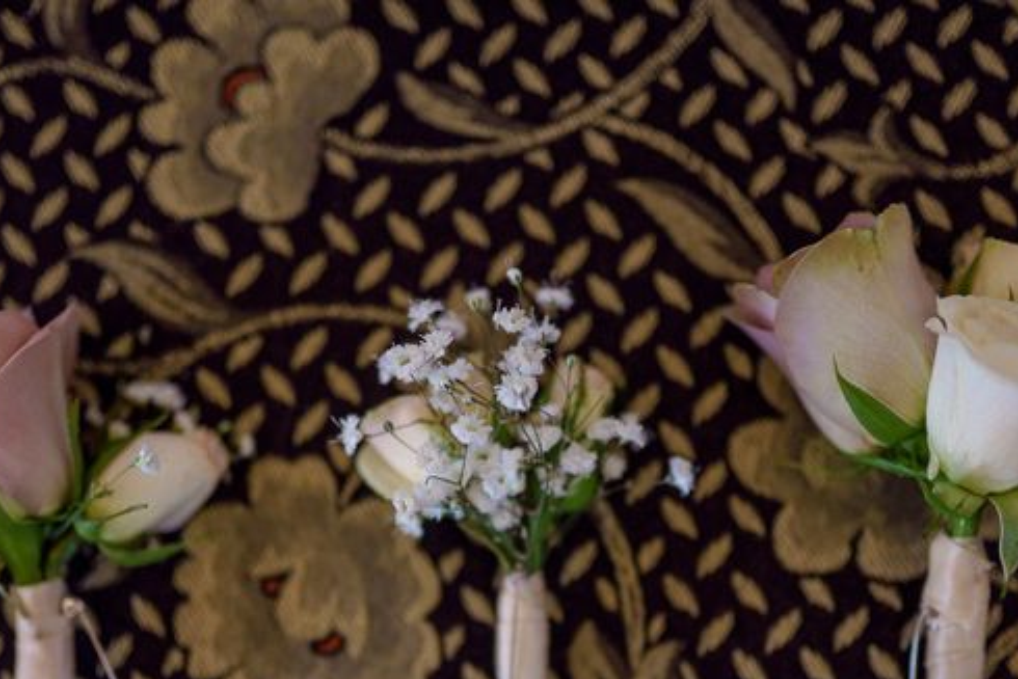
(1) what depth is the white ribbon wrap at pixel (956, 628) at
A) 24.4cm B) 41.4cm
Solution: B) 41.4cm
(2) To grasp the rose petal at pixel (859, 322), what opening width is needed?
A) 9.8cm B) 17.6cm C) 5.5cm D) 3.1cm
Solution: D) 3.1cm
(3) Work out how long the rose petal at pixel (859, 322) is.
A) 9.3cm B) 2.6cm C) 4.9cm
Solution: C) 4.9cm
